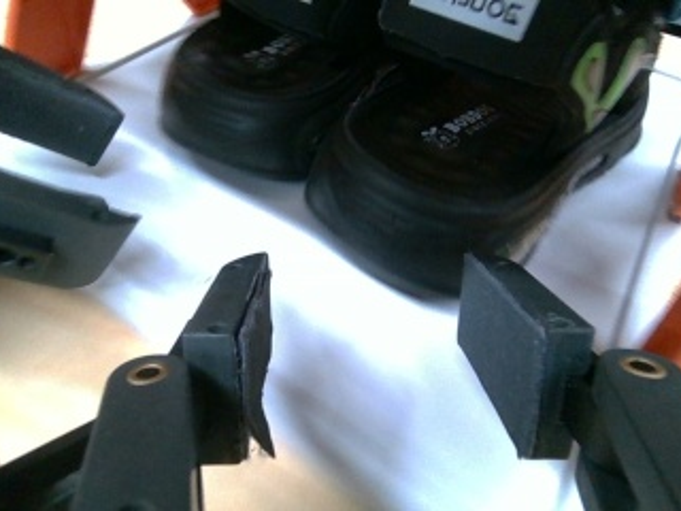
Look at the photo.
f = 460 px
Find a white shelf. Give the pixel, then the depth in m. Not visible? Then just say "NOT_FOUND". 347,320, 0.138 m
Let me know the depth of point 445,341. 0.136 m
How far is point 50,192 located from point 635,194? 0.197 m
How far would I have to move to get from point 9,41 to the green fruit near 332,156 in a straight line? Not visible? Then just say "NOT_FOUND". NOT_FOUND
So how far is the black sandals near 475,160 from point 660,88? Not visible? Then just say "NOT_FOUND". 0.161 m
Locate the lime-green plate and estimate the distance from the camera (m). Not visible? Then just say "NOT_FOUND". NOT_FOUND
